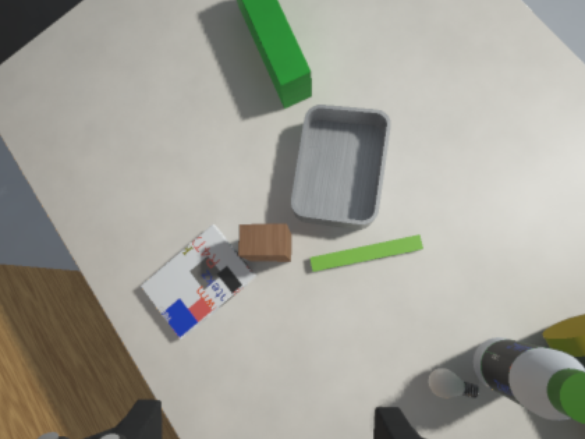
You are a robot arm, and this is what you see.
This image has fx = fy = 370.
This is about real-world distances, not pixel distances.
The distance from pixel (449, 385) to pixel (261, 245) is 8 in.
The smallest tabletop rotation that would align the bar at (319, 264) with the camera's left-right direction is 12 degrees.
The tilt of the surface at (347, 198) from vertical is 90 degrees.
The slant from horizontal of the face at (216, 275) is 0 degrees.
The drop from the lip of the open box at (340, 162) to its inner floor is 1 in.
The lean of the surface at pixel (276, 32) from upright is 90 degrees.
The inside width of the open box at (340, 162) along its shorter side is 3 in.
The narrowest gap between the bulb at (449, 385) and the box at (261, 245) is 6 in.
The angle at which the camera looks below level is 78 degrees.
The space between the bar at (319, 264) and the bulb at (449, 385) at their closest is 4 in.
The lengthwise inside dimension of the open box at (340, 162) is 4 in.
